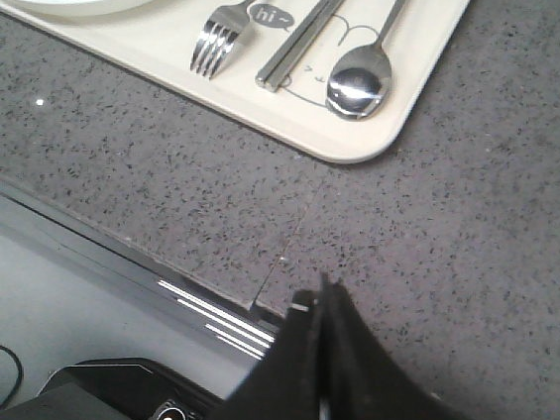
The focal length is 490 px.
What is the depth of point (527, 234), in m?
0.26
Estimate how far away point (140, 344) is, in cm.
102.2
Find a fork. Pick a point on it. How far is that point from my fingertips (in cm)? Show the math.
Where the fingertips would meet: pixel (326, 326), depth ~ 11.7 cm
Fork: pixel (228, 21), depth ~ 30.4 cm
Ahead = object depth - fingertip depth = 30.4 - 11.7 = 18.7 cm
Right of the fingertips ~ -5.6 cm
Down from the fingertips ~ -13.8 cm
Straight-line distance = sqrt(ahead**2 + right**2 + down**2) = sqrt(18.7**2 + (-5.6)**2 + (-13.8)**2) = 23.9 cm
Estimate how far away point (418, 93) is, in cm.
28.7
